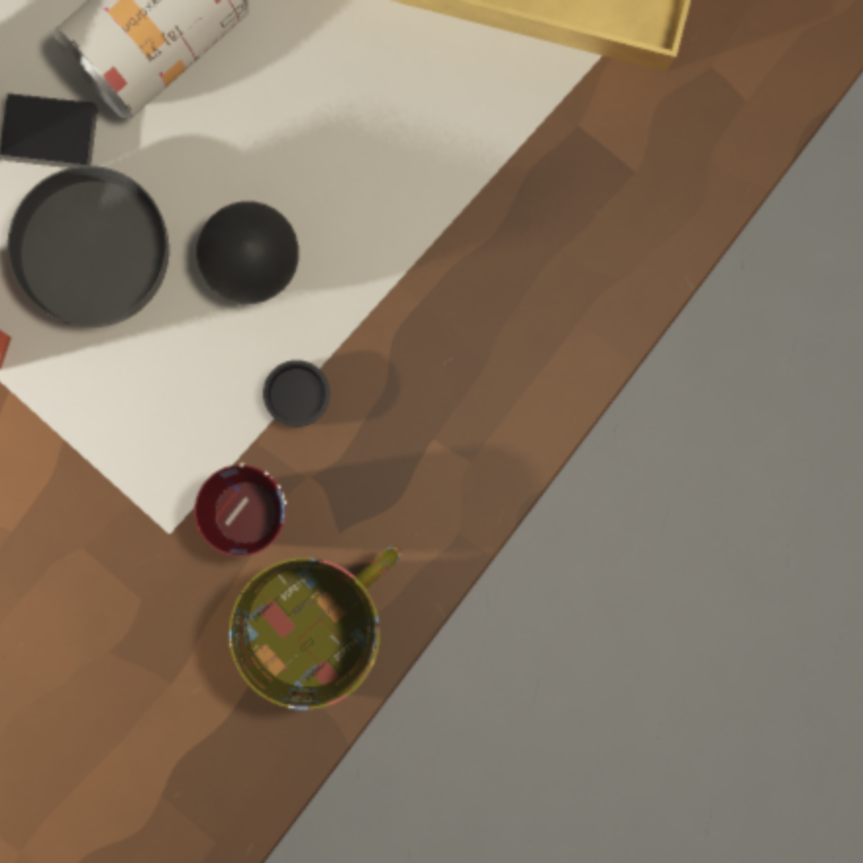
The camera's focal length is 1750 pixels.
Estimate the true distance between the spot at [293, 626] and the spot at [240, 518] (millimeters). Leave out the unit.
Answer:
79
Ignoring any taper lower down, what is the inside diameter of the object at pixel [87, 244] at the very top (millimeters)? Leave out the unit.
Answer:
101
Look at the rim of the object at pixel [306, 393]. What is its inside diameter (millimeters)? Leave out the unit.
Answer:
38
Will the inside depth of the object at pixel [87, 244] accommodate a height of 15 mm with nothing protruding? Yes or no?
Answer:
yes
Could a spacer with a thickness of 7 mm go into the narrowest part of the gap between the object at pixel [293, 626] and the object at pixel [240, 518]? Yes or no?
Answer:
yes
